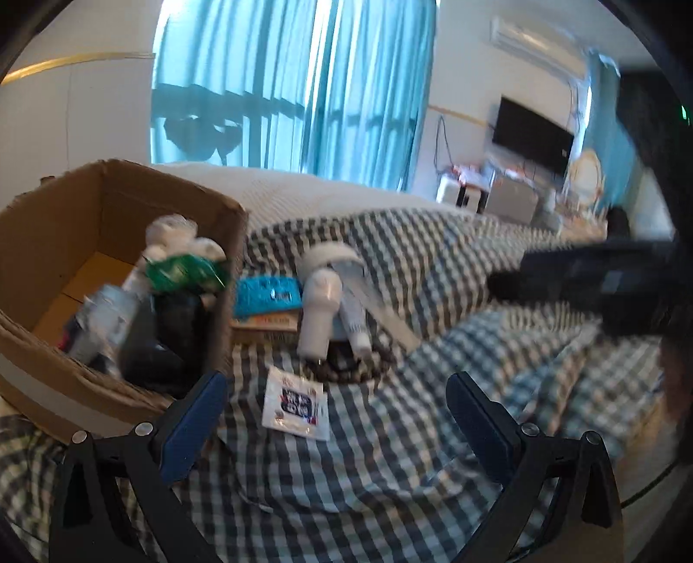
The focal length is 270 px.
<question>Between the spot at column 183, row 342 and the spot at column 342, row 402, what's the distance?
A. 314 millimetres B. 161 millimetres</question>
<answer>B</answer>
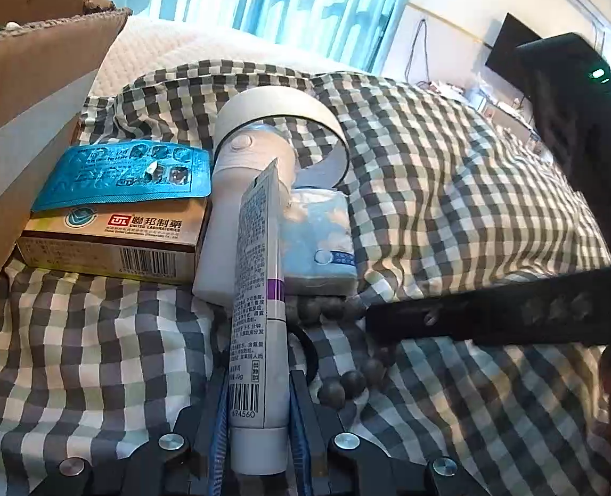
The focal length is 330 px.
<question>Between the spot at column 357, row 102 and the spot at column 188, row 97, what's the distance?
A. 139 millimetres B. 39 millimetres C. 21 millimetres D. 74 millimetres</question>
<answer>A</answer>
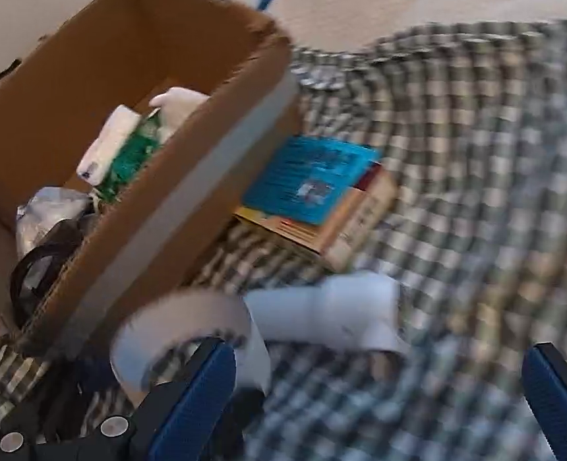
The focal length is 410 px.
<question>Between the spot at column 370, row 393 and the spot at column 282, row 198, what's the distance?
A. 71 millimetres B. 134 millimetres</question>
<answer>B</answer>
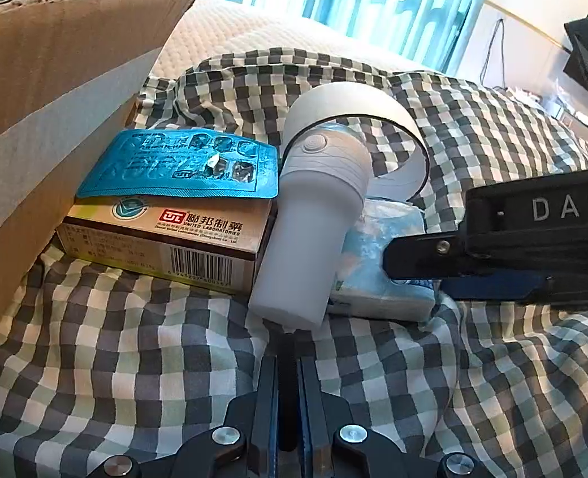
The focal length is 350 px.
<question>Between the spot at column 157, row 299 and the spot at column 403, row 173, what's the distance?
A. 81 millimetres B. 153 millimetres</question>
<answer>B</answer>
